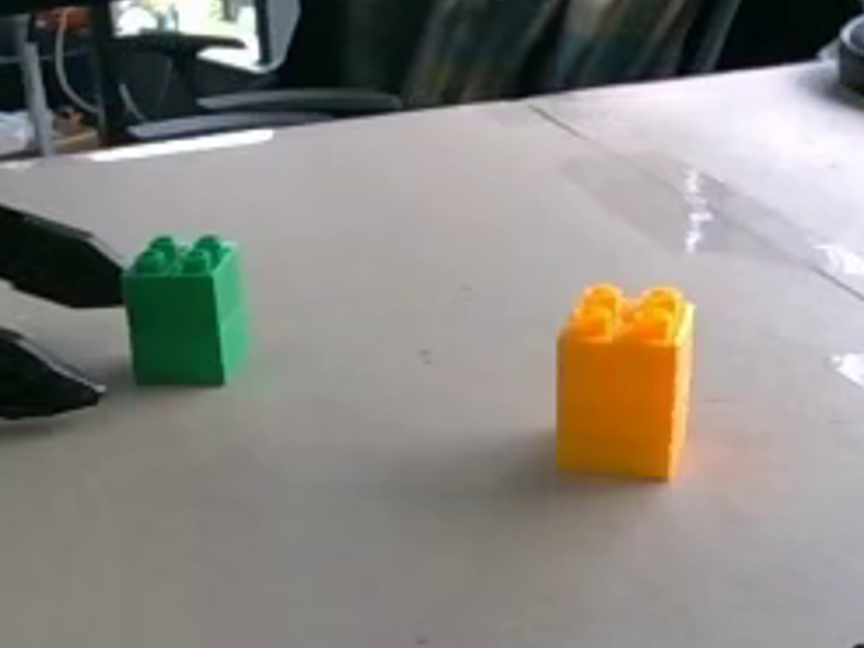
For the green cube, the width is 3.7 centimetres.
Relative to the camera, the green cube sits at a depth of 43.4 centimetres.
